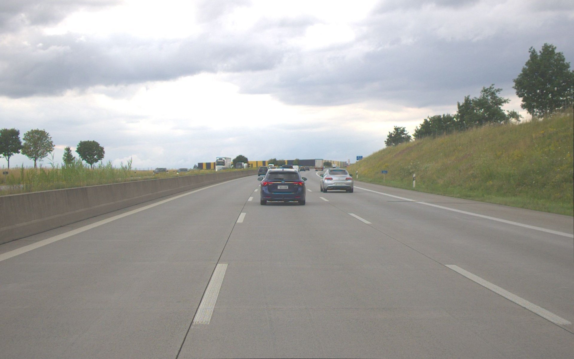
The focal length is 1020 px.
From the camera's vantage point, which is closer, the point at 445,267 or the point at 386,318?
the point at 386,318

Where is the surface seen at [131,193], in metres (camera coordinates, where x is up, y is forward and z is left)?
(-0.64, 37.41, 5.61)

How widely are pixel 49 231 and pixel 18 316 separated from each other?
1332 cm

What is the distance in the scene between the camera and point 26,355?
8.19 m

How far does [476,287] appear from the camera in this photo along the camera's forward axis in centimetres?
1280

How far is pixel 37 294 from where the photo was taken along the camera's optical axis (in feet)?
39.7

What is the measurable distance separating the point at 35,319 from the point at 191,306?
1763 mm

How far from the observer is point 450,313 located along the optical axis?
34.6 ft

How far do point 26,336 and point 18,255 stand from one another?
26.7ft

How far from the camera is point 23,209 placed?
21357mm

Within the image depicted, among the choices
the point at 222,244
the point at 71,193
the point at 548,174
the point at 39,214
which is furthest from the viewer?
the point at 548,174

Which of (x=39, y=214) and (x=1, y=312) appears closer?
(x=1, y=312)

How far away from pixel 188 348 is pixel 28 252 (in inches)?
395

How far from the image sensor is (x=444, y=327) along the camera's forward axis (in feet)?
31.8

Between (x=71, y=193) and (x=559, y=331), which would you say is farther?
(x=71, y=193)

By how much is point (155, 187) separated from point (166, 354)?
3729cm

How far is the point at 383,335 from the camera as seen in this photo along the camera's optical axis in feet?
30.4

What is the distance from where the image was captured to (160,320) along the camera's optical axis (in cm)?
1006

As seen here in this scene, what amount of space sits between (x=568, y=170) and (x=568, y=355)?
44024 mm

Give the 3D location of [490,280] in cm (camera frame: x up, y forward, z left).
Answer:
(-139, 1367, -274)

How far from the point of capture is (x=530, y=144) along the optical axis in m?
70.9

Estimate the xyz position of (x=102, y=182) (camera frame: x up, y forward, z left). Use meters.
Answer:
(-0.22, 33.07, 5.88)

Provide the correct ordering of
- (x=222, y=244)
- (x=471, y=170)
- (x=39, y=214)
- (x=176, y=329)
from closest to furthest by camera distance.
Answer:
1. (x=176, y=329)
2. (x=222, y=244)
3. (x=39, y=214)
4. (x=471, y=170)
